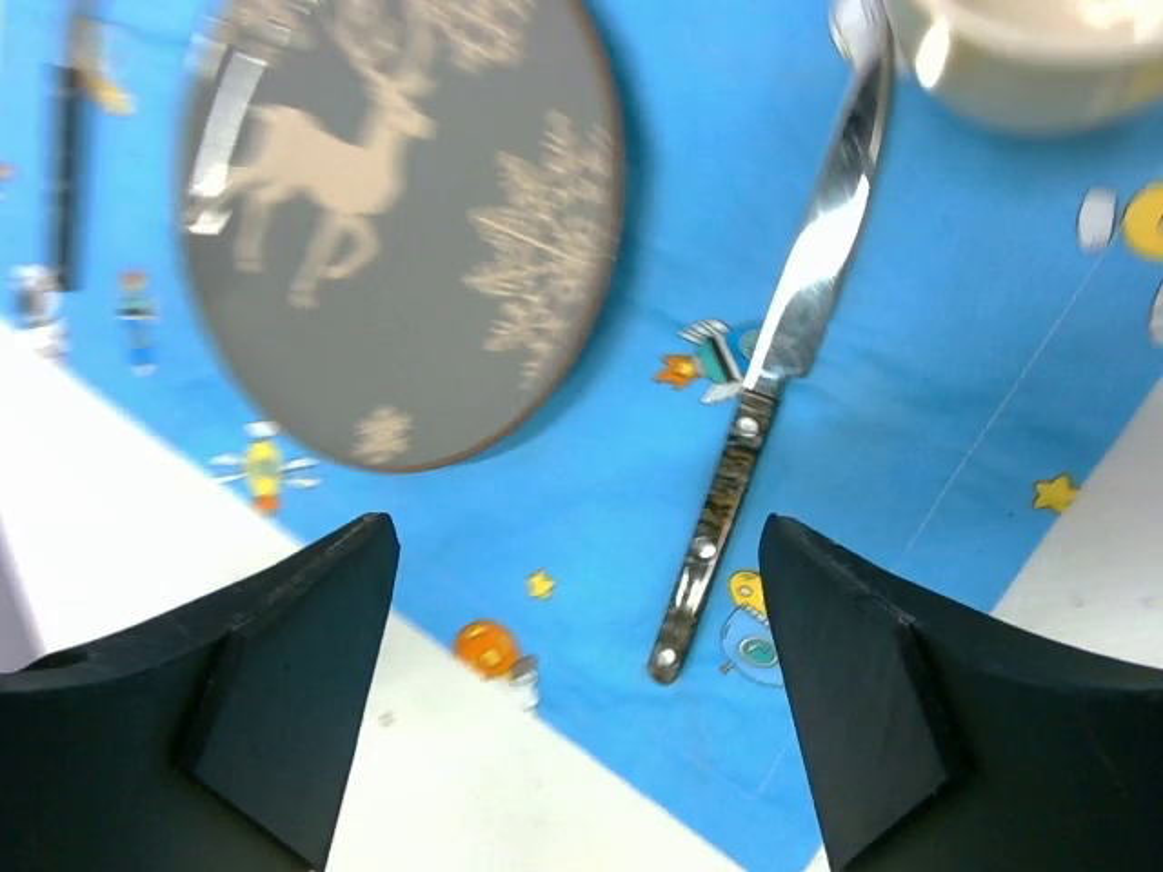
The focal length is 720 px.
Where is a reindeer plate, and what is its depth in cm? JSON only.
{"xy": [402, 195], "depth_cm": 28.1}
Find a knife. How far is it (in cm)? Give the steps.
Location: (793, 327)
Opposite edges: (662, 682), (893, 57)
Apparent size = √((893 - 662)² + (682 - 57)²) = 666 px
Physical size ≈ 22.1 cm
Depth = focal length × physical size / apparent size = 720 × 22.1 / 666 = 23.9 cm
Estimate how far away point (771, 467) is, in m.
0.242
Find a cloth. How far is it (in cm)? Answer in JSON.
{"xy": [991, 355], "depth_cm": 20.9}
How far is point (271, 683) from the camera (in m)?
0.093
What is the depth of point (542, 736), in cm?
30.3
